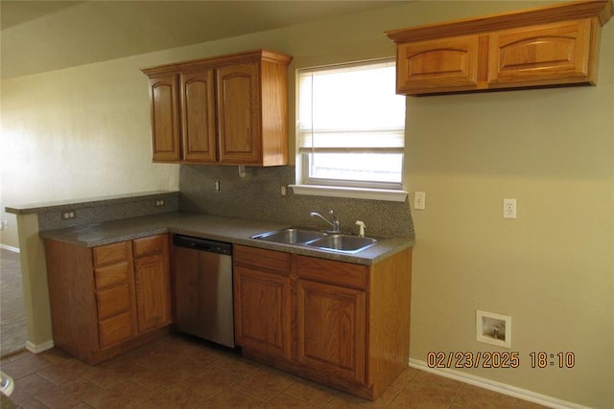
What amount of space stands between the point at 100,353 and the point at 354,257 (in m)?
1.92

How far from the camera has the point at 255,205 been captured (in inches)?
144

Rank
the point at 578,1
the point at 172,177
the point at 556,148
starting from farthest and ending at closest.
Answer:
the point at 172,177
the point at 556,148
the point at 578,1

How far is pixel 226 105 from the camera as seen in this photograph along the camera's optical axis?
10.9 ft

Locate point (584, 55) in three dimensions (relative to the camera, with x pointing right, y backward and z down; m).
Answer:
(1.27, -2.02, -0.68)

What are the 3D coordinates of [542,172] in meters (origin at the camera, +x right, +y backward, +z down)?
(1.30, -2.45, -0.18)

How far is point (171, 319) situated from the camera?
3.49m

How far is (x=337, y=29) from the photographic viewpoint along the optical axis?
307cm

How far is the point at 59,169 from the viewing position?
529 cm

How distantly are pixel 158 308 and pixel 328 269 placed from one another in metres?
1.55

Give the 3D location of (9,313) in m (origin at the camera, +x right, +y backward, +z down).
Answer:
(-2.62, -3.89, 0.96)

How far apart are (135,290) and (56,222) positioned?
796mm

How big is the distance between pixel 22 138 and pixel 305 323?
16.6ft

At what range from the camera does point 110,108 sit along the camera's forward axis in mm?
4590

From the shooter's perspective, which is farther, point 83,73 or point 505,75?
point 83,73

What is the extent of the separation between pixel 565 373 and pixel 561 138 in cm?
132

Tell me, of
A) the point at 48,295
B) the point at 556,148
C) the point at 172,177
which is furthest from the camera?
the point at 172,177

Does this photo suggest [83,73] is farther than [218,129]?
Yes

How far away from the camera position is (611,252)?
231 cm

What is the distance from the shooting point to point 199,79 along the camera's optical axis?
3.43 m

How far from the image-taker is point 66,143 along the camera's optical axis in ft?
16.9

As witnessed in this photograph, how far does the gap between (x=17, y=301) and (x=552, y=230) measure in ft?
14.8

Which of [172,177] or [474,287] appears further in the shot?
[172,177]
